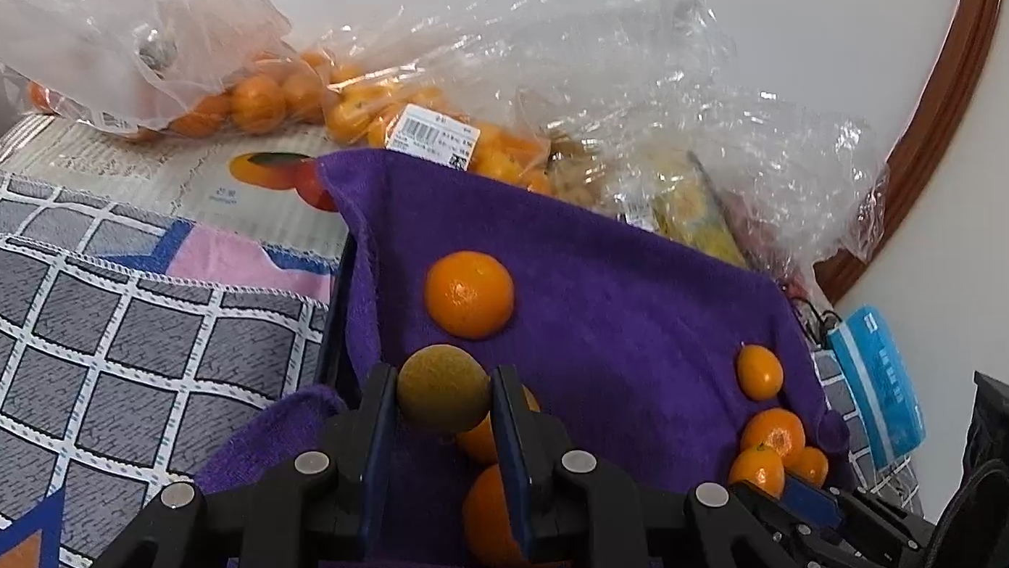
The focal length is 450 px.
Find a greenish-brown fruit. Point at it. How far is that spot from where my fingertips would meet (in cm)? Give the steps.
Where the fingertips would meet: at (441, 380), depth ≈ 13.1 cm
Greenish-brown fruit: at (443, 387), depth ≈ 10.8 cm
Forward = object depth - fingertip depth = 10.8 - 13.1 = -2.3 cm
Right of the fingertips ≈ 0.1 cm
Down from the fingertips ≈ -0.4 cm
Total distance = √(forward² + right² + down²) = √((-2.3)² + 0.1² + (-0.4)²) = 2.3 cm
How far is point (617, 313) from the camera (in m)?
0.257
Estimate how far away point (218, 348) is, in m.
0.160
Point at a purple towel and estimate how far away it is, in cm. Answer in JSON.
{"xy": [632, 298], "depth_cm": 27.3}
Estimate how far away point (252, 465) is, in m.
0.108
